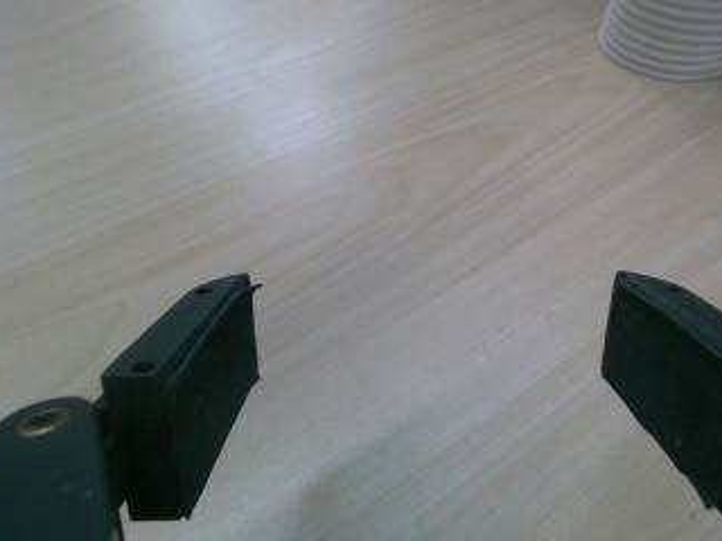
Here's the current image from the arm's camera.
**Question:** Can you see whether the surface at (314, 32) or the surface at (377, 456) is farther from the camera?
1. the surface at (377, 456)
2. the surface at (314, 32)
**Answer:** 2. the surface at (314, 32)

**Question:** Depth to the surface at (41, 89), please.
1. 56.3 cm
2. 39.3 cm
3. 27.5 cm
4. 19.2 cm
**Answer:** 3. 27.5 cm

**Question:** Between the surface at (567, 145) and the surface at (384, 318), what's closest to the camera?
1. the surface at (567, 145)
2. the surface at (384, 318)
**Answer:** 2. the surface at (384, 318)

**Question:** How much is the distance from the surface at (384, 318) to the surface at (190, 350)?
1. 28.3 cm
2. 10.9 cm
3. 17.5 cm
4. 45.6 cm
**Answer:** 2. 10.9 cm

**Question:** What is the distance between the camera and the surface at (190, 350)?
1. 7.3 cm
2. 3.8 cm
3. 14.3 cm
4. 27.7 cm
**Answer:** 1. 7.3 cm

